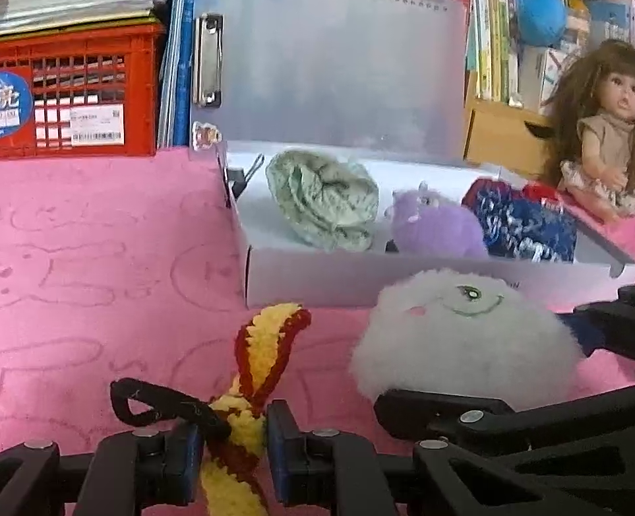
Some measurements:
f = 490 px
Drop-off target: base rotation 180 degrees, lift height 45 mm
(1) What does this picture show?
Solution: Black robot grippers hold a knitted item and a fluffy plush above a pink cloth, with an open box of small soft items, a basket, a clipboard and a doll behind them.
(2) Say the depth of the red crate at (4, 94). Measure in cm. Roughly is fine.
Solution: 44
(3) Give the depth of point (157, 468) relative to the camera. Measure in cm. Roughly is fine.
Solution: 9
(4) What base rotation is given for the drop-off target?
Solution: The base rotation is 180 degrees.
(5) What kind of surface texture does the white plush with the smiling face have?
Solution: It looks fluffy and furry.
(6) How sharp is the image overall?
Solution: It is somewhat soft and grainy, though the main objects are still easy to make out.
